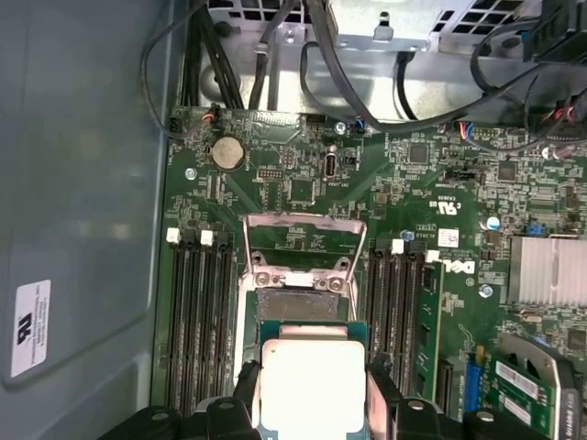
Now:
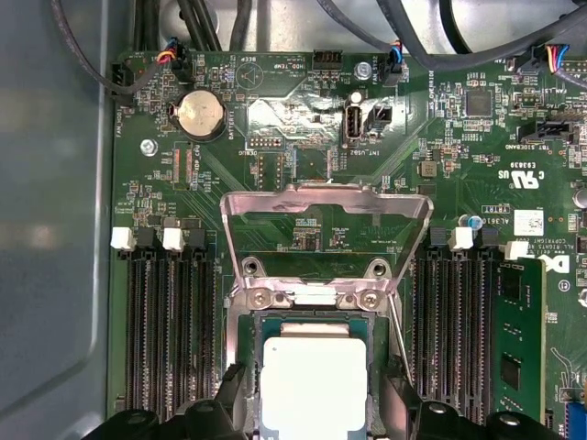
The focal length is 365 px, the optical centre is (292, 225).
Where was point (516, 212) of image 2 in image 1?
[440, 230]
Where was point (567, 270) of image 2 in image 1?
[472, 272]
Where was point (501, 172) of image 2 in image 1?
[431, 202]
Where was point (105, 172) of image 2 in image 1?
[160, 189]
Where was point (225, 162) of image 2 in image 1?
[242, 186]
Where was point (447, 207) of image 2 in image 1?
[393, 224]
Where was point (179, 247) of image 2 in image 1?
[210, 243]
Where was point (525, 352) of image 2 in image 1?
[432, 322]
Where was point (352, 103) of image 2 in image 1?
[330, 152]
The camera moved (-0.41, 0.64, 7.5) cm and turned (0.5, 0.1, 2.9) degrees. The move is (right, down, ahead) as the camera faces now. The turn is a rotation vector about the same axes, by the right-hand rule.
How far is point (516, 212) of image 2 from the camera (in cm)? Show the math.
Same point in image 1: (440, 230)
Lens distortion: small
Corrected for the turn = (440, 230) rotated by (-0.5, -0.1, -2.9) degrees = (439, 226)
Shift in x = 439 - 516 = -77 px
Pixels from centre = 439 - 292 = 147 px
Depth = (focal length * move right - pixels from centre * move ahead) / shift = (365 * (-0.41) - 147 * 7.5) / (-77) = (-149.65 - 1102.5) / (-77) = -1252.15 / (-77) = 16.3 cm
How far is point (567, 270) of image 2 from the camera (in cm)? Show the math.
Same point in image 1: (472, 272)
Lens distortion: small
Corrected for the turn = (472, 272) rotated by (-0.5, -0.1, -2.9) degrees = (474, 266)
Shift in x = 474 - 567 = -93 px
Pixels from centre = 474 - 292 = 182 px
Depth = (focal length * move right - pixels from centre * move ahead) / shift = (365 * (-0.41) - 182 * 7.5) / (-93) = (-149.65 - 1365) / (-93) = -1514.65 / (-93) = 16.3 cm
